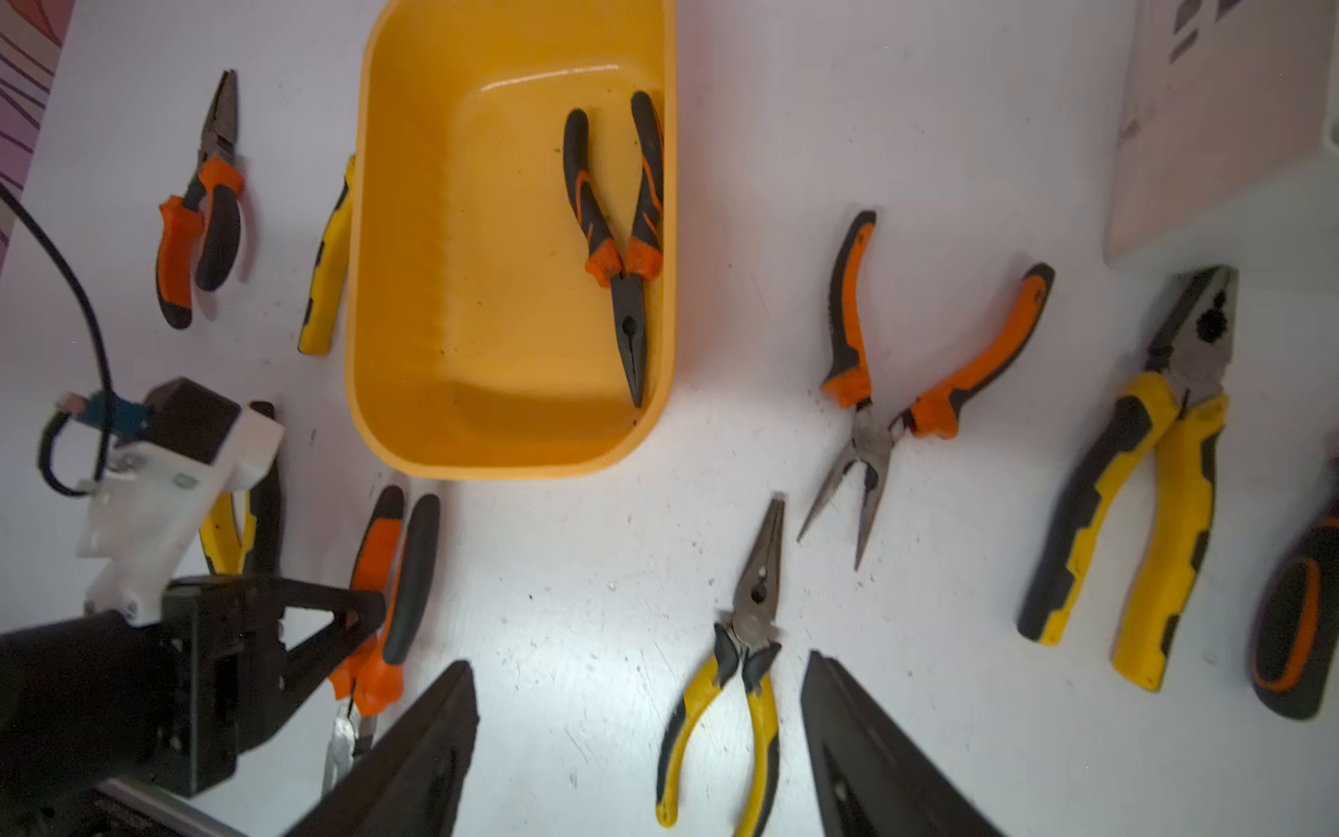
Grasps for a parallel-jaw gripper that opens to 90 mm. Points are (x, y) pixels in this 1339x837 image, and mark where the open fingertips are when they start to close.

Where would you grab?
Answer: [[803, 366], [970, 432]]

